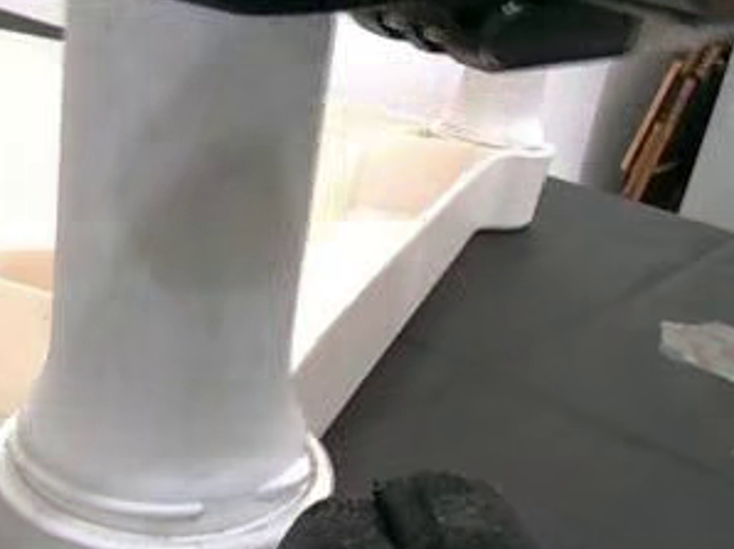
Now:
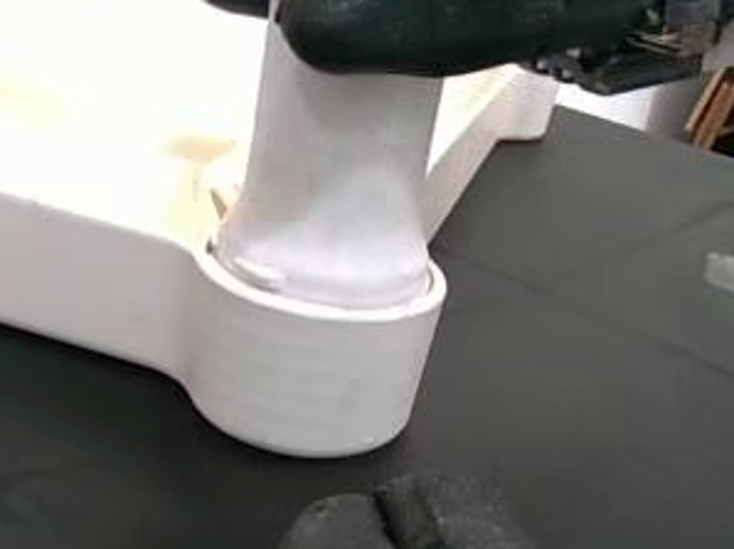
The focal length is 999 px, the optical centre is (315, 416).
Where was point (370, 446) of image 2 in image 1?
out of view
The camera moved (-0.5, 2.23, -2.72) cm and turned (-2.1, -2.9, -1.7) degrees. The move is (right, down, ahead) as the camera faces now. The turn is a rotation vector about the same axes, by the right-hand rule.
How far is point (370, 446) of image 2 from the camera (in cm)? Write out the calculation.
In image 1: out of view, so can't triangulate
Depth ≈ 24.9 cm
